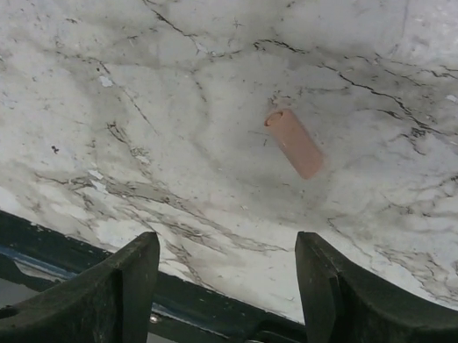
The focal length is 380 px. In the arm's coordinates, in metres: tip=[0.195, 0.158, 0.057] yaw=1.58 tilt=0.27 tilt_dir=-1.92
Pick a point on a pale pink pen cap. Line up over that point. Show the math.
Pale pink pen cap: at (285, 127)
Spot straight below the gripper: (254, 161)
Offset right in the picture ≈ 0.013 m
Offset up in the picture ≈ 0.028 m
Picture right, in the arm's axes = (cos(yaw), sin(yaw)) = (cos(1.58), sin(1.58)) = (-0.009, 1.000)
Picture up, in the arm's axes = (-sin(yaw), cos(yaw)) = (-1.000, -0.009)
Move = offset right · picture right + offset up · picture up = 0.013 · (-0.009, 1.000) + 0.028 · (-1.000, -0.009) = (-0.028, 0.013) m
Target = tip + move = (0.195, 0.158) + (-0.028, 0.013) = (0.167, 0.171) m
Length of the move = √((-0.028)² + 0.013²) = 0.031 m
Lined up before moving (within 0.02 m)? 0.031 ≥ 0.02, so no
